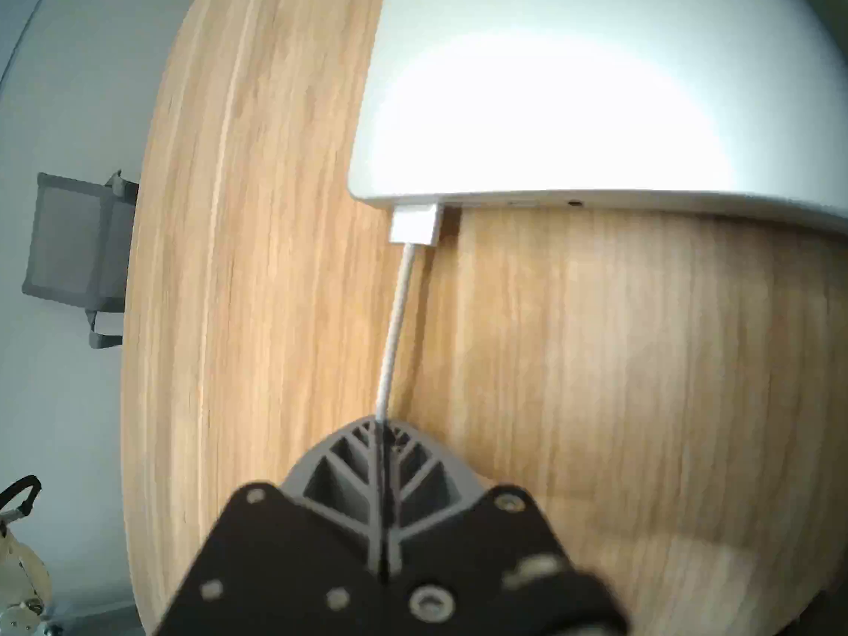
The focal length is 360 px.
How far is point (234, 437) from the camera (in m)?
0.204
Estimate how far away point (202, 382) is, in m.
0.241
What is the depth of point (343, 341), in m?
0.143
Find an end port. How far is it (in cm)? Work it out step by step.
Position in the image: (415, 205)
Edge pixels: (416, 205), (416, 245)
Apparent span = 245 - 205 = 40 px
True span ≈ 1.2 cm
Distance = focal length * true span / apparent span = 360 * 1.2 / 40 = 10.8 cm
